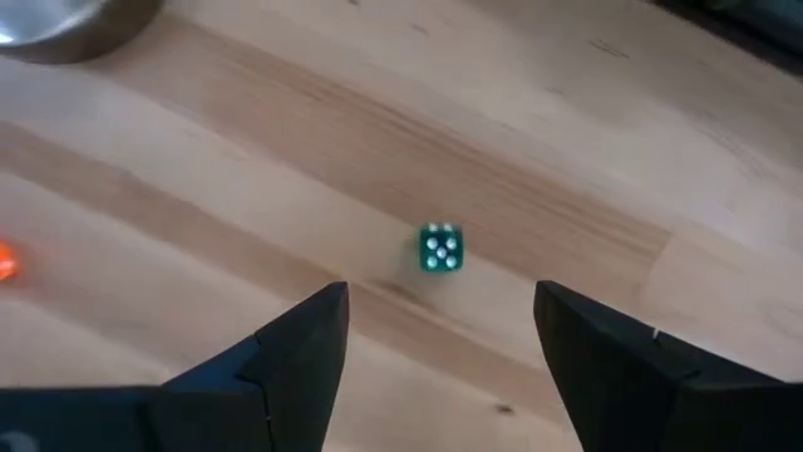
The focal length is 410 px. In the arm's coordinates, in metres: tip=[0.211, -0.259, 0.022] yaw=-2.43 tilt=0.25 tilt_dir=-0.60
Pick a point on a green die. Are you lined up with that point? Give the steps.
Green die: pixel (439, 249)
Going straight down, the gripper lands at: (446, 266)
Error right in the picture ≈ -0.002 m
Error up in the picture ≈ 0.006 m
Picture right, in the arm's axes = (cos(yaw), sin(yaw)) = (cos(-2.43), sin(-2.43)) = (-0.757, -0.653)
Picture up, in the arm's axes = (-sin(yaw), cos(yaw)) = (0.653, -0.757)
Move = error right · picture right + error up · picture up = -0.002 · (-0.757, -0.653) + 0.006 · (0.653, -0.757) = (0.005, -0.003) m
Target = tip + move = (0.211, -0.259) + (0.005, -0.003) = (0.216, -0.262) m
Length of the move = √(0.005² + (-0.003)²) = 0.006 m
Lined up (within 0.02 m)? 0.006 < 0.02, so yes
